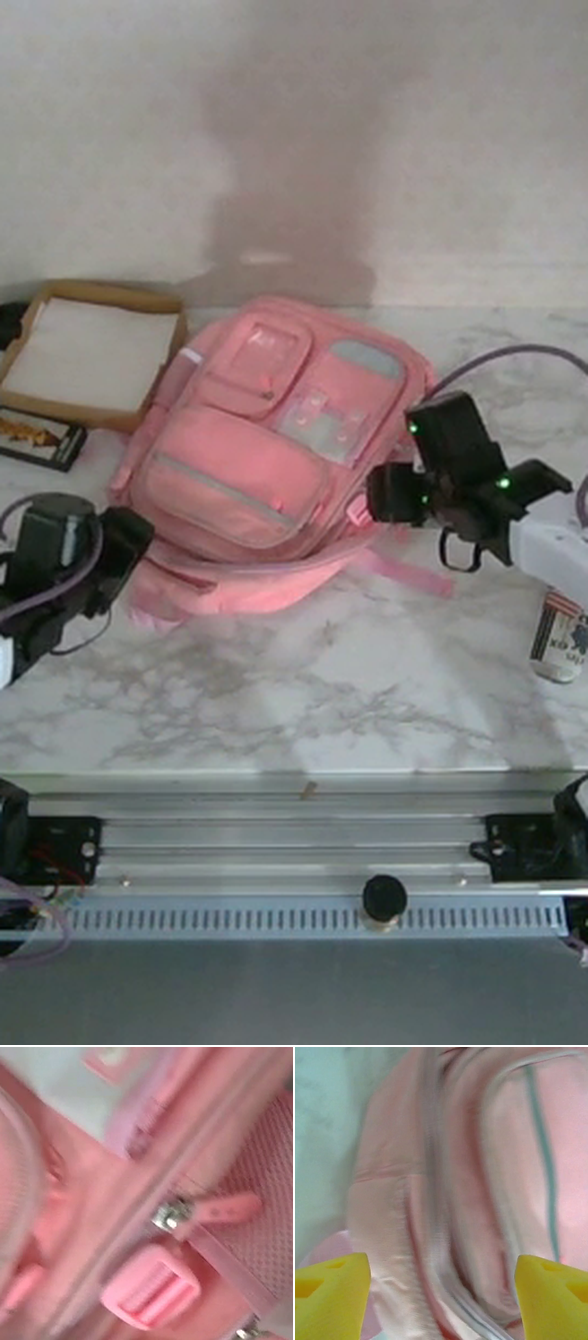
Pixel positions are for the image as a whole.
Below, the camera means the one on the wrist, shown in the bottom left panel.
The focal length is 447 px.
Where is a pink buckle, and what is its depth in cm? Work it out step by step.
Position in the image: (149, 1290)
Opposite edges: (123, 1320), (182, 1261)
Span in the image = √((182 - 123)² + (1320 - 1261)²) = 83 px
Real span ≈ 3.3 cm
Depth = focal length · real span / span in the image = 447 · 3.3 / 83 = 17.8 cm
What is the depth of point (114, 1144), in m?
0.17
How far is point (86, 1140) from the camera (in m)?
0.18
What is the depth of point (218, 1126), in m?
0.17
